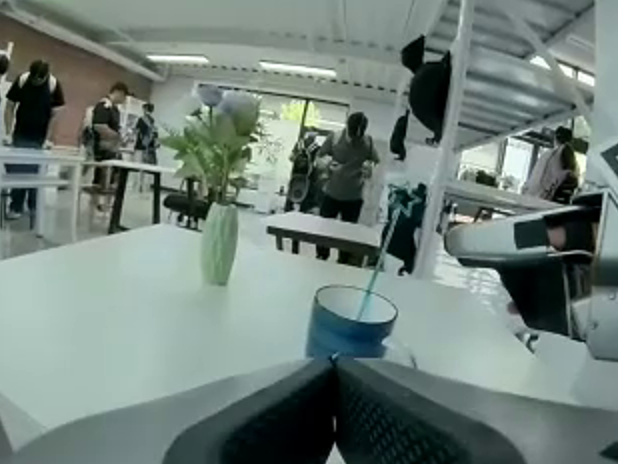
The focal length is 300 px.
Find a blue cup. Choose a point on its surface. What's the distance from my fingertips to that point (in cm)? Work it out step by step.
Where the fingertips would meet: pixel (351, 353), depth ≈ 11.0 cm
Blue cup: pixel (351, 331), depth ≈ 24.2 cm
Forward = object depth - fingertip depth = 24.2 - 11.0 = 13.2 cm
Right of the fingertips ≈ 0.9 cm
Down from the fingertips ≈ 4.4 cm
Total distance = sqrt(forward^2 + right^2 + down^2) = sqrt(13.2^2 + 0.9^2 + 4.4^2) = 13.9 cm
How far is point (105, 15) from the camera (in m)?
3.776
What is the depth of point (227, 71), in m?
5.006
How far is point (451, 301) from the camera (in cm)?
62.6
